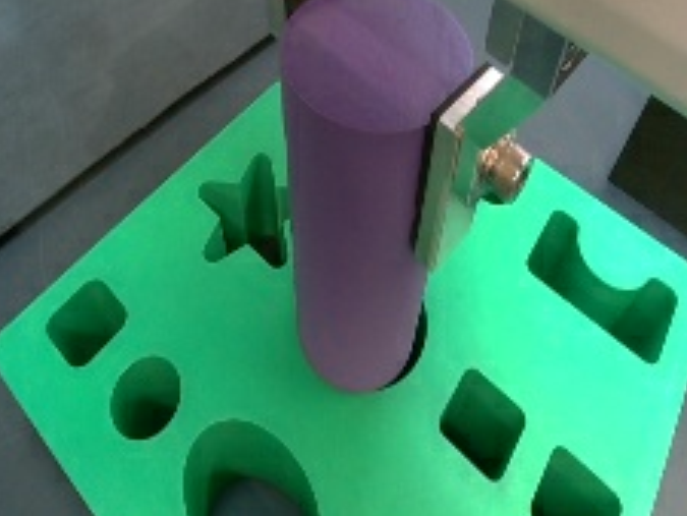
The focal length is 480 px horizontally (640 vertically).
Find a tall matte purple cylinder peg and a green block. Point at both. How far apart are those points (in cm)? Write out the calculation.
Tall matte purple cylinder peg: at (364, 71), depth ≈ 11.9 cm
Green block: at (499, 496), depth ≈ 17.3 cm
Gap across the image ≈ 11.2 cm
Depth gap = 17.3 - 11.9 = 5.4 cm
Straight-line distance = √(gap across the image² + depth gap²) = √(11.2² + 5.4²) = 12.4 cm
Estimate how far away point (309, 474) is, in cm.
17.4
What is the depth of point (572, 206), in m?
0.241
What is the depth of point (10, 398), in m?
0.235
